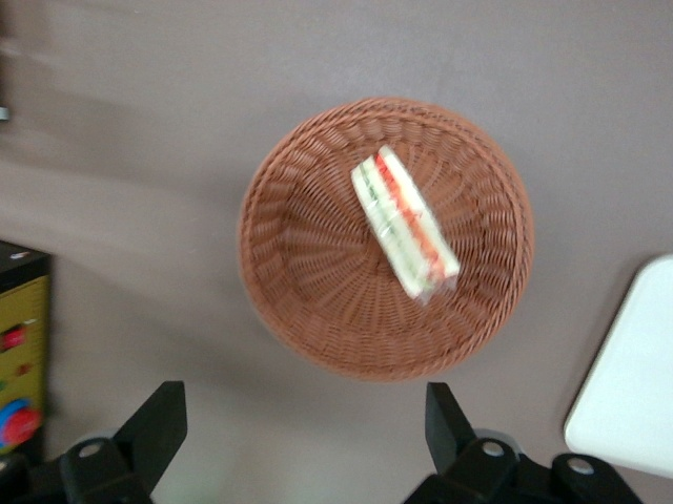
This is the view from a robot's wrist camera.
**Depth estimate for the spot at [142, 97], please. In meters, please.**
Close to 0.436 meters.

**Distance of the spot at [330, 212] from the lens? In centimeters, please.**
It's about 44.2 centimeters away.

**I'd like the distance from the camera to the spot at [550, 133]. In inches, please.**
Its depth is about 16.3 inches.

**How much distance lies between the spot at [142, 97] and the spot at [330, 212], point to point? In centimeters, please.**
approx 23.8 centimeters

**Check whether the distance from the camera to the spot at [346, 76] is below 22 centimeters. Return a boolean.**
False

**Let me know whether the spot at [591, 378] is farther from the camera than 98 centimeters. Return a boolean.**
False

